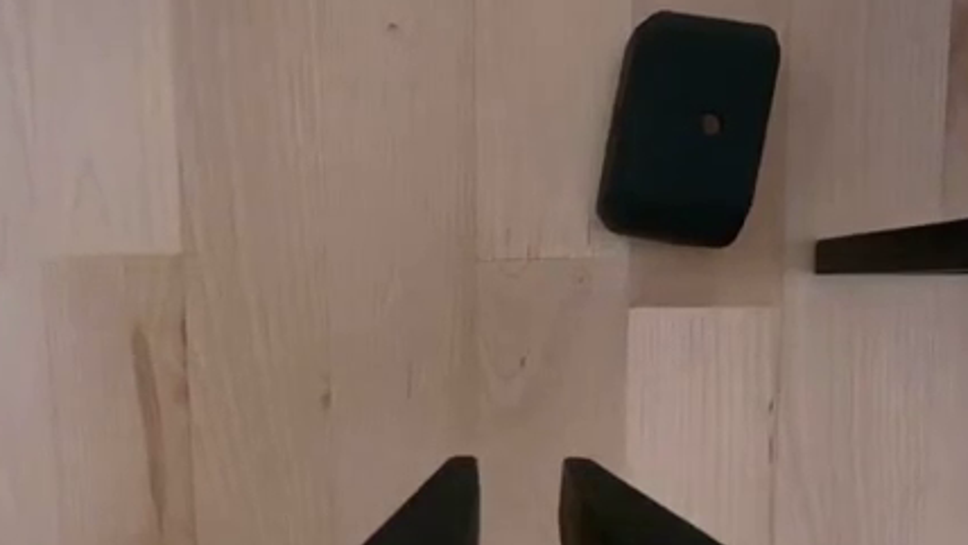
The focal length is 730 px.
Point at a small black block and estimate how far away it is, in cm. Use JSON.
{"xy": [697, 75], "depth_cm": 20.0}
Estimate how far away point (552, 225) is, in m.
0.228
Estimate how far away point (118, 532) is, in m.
0.246
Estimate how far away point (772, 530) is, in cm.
23.6
